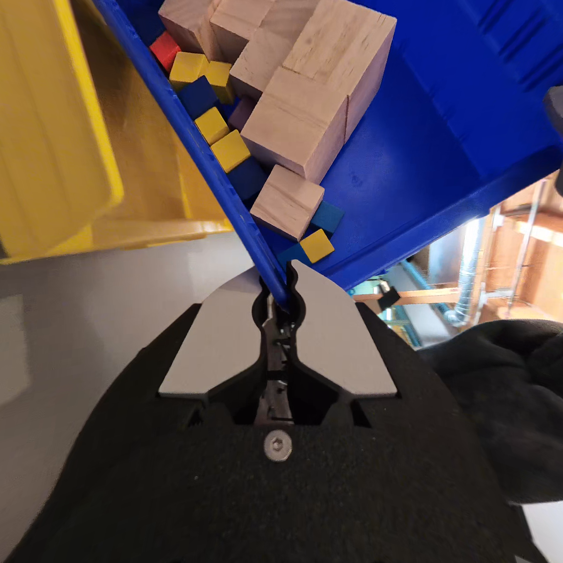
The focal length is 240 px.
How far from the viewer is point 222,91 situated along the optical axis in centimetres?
18.0

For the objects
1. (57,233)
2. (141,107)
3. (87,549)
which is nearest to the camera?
(87,549)

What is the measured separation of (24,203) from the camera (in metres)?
0.099

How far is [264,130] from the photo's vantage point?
0.149 m

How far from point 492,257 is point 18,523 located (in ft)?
15.499

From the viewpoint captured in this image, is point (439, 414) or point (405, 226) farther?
point (405, 226)

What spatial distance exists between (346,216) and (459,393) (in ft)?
0.553

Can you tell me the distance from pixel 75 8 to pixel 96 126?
0.181 metres

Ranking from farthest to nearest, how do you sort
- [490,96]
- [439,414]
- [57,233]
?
[490,96]
[57,233]
[439,414]

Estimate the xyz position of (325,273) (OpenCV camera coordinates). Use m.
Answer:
(0.031, -0.006, 0.171)

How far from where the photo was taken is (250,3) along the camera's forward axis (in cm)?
16.6

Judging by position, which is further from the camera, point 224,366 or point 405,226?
point 405,226

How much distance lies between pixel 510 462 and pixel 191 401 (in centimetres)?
18.1

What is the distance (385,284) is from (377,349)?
283.9 centimetres

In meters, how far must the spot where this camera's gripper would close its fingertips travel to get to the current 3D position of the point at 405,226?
0.109

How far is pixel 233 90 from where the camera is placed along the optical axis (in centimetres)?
18.3

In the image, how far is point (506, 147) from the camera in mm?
167

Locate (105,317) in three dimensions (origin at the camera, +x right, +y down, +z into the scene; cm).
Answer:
(-12.9, 2.6, 17.3)

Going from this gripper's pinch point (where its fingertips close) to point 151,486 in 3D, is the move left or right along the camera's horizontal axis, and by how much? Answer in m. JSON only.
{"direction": "left", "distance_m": 0.023}

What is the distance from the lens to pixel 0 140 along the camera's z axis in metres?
0.095

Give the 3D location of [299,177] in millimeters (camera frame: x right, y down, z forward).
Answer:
(12, -70, 159)

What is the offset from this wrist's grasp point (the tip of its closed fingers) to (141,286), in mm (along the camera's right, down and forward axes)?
(-122, 14, 64)

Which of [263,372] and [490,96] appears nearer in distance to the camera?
[263,372]

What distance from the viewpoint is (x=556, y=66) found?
137 millimetres

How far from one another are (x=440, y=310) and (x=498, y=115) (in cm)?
505.9

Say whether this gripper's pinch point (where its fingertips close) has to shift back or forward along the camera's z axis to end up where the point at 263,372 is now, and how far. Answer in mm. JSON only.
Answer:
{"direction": "back", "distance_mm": 69}

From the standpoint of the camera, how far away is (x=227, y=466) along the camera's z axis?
4.6cm
